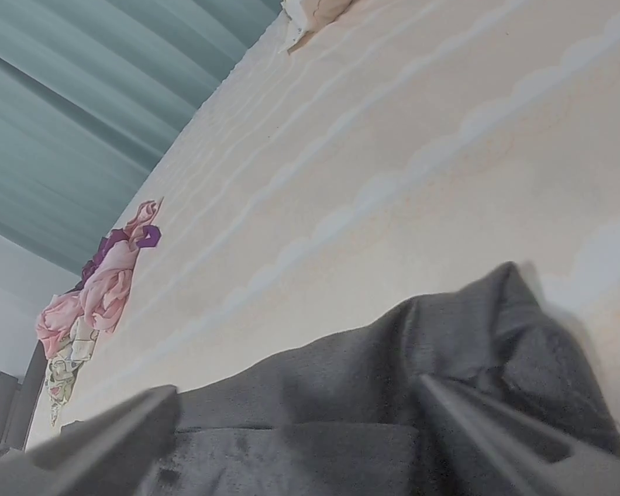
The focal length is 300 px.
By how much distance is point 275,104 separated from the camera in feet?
1.065

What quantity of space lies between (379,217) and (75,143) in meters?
1.957

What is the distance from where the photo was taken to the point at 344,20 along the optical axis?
30.9 centimetres

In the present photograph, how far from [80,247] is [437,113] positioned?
2649 millimetres

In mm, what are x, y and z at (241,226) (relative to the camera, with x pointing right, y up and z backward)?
(-53, 17, -233)

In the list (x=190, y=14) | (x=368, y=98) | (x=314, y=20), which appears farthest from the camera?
(x=190, y=14)

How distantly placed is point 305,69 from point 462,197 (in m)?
0.276

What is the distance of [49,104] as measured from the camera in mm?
1197

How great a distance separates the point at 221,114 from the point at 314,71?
1.158 ft

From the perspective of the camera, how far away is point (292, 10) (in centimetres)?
37.4

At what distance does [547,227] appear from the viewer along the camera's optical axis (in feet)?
0.262

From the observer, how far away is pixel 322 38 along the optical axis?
0.324 meters

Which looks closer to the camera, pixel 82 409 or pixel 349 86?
pixel 349 86

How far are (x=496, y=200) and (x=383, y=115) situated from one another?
9.5 centimetres

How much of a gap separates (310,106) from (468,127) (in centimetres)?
16.2

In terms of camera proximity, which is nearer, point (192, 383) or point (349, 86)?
point (192, 383)

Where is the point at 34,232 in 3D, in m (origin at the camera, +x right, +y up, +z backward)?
(-2.186, 0.102, -1.854)

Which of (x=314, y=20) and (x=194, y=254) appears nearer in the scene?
(x=194, y=254)

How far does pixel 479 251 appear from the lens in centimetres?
9.3

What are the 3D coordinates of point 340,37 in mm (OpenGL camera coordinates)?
(36, 224, -283)

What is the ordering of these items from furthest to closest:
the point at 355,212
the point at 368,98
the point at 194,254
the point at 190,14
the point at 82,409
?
the point at 190,14
the point at 82,409
the point at 194,254
the point at 368,98
the point at 355,212

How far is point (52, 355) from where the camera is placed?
49.9 cm

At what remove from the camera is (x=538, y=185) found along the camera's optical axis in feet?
0.285
